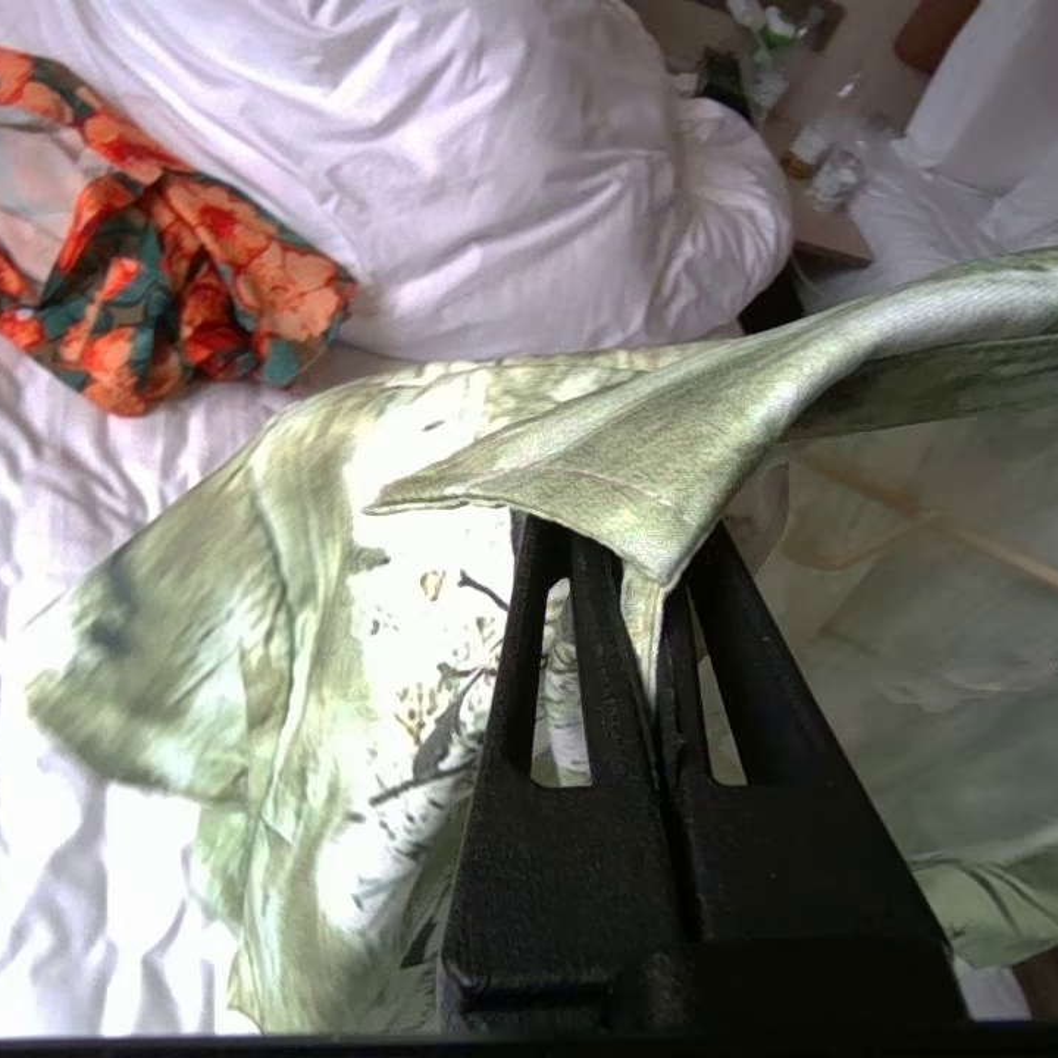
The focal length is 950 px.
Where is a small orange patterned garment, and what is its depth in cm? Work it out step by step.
Location: (90, 247)
Edge pixels: (2, 333), (140, 130)
Apparent size = √((140 − 2)² + (333 − 130)²) = 245 px
Real size ≈ 21.3 cm
Distance from the camera = focal length × real size ÷ apparent size = 950 × 21.3 ÷ 245 = 82.6 cm
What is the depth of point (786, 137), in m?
1.875
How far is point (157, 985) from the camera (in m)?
0.559
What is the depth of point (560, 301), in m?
0.964
